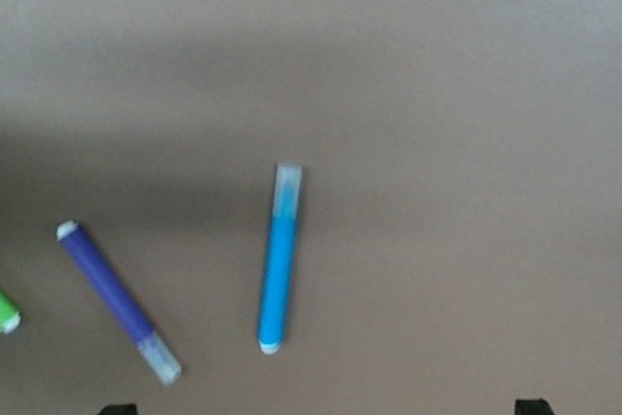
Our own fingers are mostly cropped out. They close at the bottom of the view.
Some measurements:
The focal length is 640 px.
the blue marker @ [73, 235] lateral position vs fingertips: Left by 18.7 centimeters
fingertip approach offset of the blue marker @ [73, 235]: 26.6 centimeters
